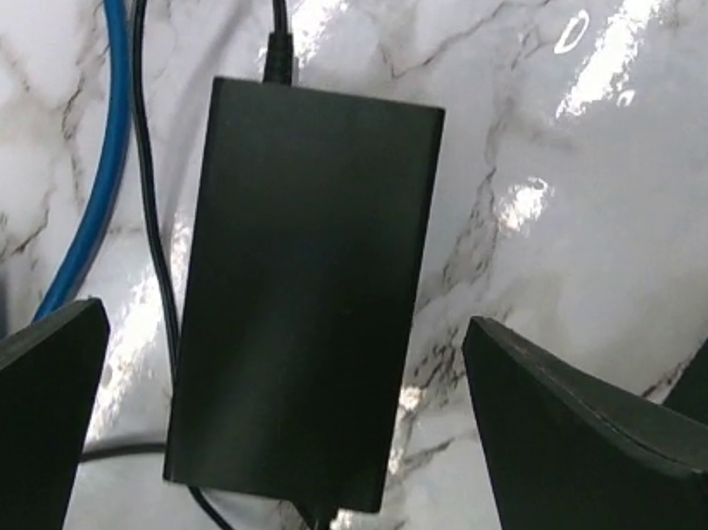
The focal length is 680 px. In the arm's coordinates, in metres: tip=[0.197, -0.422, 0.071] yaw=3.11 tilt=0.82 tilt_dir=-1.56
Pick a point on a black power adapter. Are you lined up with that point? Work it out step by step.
Black power adapter: pixel (316, 187)
Going straight down, the gripper lands at: (280, 318)
Gap right in the image: about 0.009 m
Gap up in the image: about 0.032 m
Image right, in the arm's axes = (cos(yaw), sin(yaw)) = (cos(3.11), sin(3.11)) = (-1.000, 0.032)
Image up, in the arm's axes = (-sin(yaw), cos(yaw)) = (-0.032, -1.000)
Move = gap right * image right + gap up * image up = 0.009 * (-1.000, 0.032) + 0.032 * (-0.032, -1.000) = (-0.010, -0.032) m
Target = tip + move = (0.197, -0.422) + (-0.010, -0.032) = (0.187, -0.454) m
Distance to move = sqrt((-0.010)^2 + (-0.032)^2) = 0.034 m
Lined up (within 0.02 m)? 0.034 >= 0.02, so no
